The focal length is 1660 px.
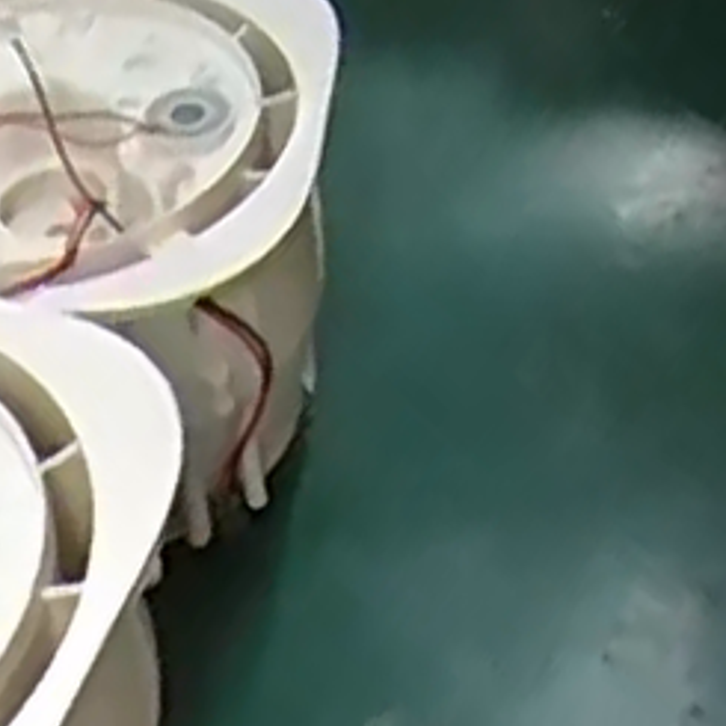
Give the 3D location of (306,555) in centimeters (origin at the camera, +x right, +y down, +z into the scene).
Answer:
(-1.4, 4.8, 42.1)

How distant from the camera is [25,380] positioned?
31.9cm

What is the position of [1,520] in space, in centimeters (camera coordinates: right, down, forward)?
(-6.4, 2.8, 30.0)

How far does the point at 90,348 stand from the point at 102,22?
0.447ft

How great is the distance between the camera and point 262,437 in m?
0.423

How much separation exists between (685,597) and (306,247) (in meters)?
0.127

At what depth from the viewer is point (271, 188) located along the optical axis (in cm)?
36.2

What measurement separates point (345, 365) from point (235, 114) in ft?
0.325

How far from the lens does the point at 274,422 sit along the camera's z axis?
0.427 meters

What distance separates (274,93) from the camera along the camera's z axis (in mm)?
407

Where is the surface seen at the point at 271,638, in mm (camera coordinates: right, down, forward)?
(-22, 65, 401)

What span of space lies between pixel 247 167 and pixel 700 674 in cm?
15.6

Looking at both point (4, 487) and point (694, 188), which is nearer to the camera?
point (4, 487)

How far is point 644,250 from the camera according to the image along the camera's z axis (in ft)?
1.617

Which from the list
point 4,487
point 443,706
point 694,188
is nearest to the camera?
point 4,487

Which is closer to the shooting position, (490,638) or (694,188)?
(490,638)

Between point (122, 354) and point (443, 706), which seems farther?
point (443, 706)

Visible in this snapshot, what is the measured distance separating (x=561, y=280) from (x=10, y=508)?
0.230 meters

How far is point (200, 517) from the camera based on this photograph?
41.3cm

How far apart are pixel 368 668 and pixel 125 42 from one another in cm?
16.7

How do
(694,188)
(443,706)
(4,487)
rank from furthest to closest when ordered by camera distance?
(694,188) > (443,706) > (4,487)

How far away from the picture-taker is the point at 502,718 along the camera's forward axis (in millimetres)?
379

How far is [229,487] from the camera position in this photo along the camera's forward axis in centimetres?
41.1
